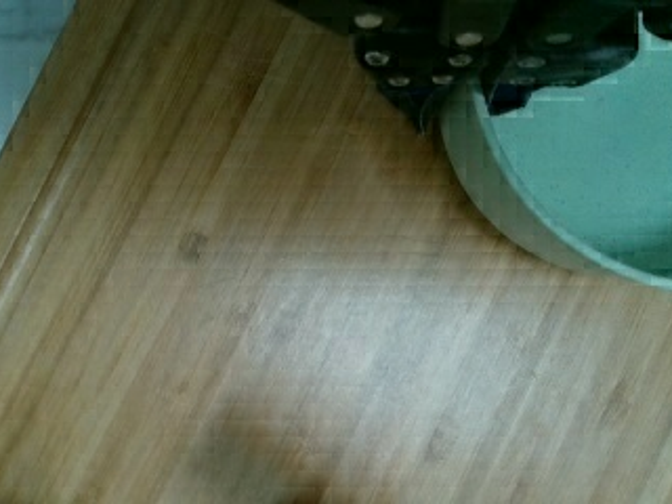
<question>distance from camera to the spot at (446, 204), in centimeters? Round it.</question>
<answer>20 centimeters</answer>
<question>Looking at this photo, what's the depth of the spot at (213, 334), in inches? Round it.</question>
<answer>8 inches</answer>
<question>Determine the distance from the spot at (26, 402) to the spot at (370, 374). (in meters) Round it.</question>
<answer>0.10 meters</answer>
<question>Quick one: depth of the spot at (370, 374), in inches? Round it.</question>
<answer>8 inches</answer>
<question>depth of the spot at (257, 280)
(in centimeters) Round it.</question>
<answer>20 centimeters</answer>
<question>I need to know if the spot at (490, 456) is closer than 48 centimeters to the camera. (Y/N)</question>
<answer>Y</answer>
